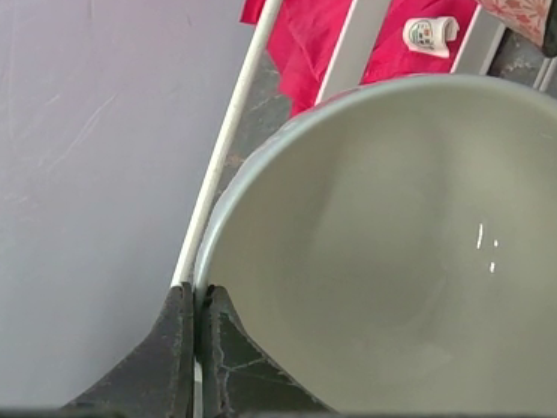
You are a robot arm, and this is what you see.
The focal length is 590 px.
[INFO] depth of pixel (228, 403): 0.077 meters
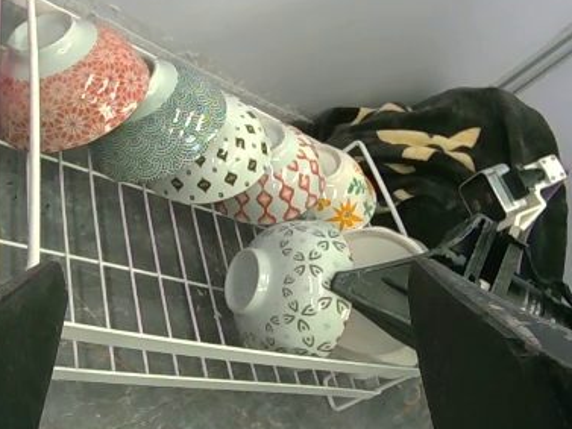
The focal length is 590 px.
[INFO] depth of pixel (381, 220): 0.741 meters
